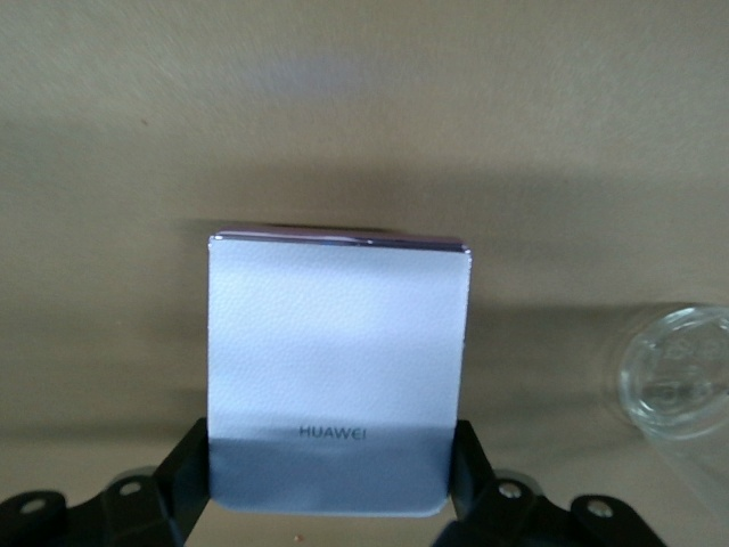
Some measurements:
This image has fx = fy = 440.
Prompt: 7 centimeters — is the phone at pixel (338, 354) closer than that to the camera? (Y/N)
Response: N

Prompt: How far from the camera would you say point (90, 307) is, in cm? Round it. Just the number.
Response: 15

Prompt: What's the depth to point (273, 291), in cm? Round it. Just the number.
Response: 13

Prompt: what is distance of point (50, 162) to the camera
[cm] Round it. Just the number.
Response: 14

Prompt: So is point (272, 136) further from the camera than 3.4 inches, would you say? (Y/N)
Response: Y

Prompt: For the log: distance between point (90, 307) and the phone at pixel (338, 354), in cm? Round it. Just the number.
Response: 9

